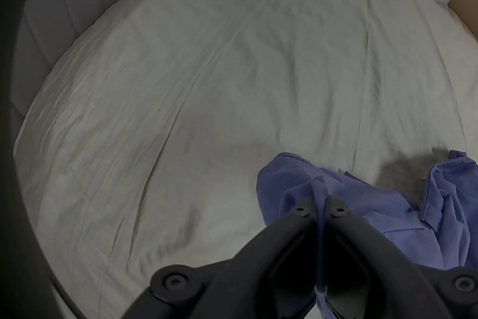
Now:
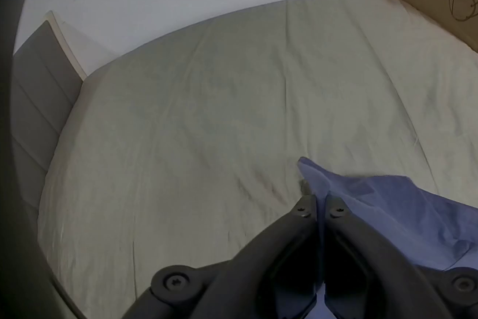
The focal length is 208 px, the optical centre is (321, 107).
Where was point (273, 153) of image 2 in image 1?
[353, 75]
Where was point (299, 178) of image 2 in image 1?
[372, 99]
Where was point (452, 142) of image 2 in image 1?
out of view
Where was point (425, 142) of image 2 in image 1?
[462, 116]
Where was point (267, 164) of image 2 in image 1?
[348, 81]
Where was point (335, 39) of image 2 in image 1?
[407, 23]
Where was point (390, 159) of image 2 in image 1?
[438, 114]
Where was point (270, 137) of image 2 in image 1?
[352, 65]
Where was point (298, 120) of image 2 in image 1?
[375, 62]
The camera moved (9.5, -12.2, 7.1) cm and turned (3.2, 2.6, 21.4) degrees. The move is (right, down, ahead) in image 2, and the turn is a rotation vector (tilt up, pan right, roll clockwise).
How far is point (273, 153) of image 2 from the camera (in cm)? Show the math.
Match in image 1: (353, 75)
Lens distortion: small
Without the rotation = (353, 75) rotated by (-3.2, -2.6, -21.4) degrees = (332, 79)
Shift in y = 79 − 153 = -74 px
Pixels from centre = 79 − 107 = -28 px
Depth = (focal length × move down − pixels from centre × move ahead) / shift = (208 × (-12.2) − (-28) × 7.1) / (-74) = (-2537.6 − (-198.8)) / (-74) = -2338.8 / (-74) = 31.6 cm
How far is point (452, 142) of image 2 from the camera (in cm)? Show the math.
Match in image 1: out of view, so can't triangulate
Depth by eye ≈ 30.2 cm
